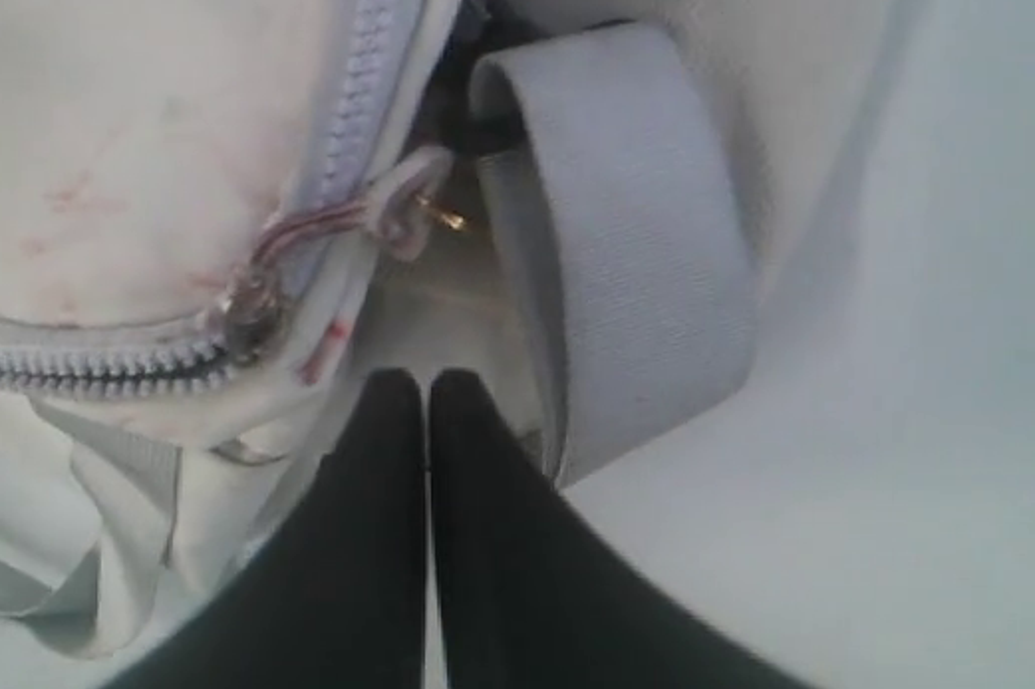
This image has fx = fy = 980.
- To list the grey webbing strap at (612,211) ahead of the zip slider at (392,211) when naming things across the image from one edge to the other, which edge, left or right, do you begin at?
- right
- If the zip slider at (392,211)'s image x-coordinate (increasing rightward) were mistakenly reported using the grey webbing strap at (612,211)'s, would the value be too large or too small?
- too large
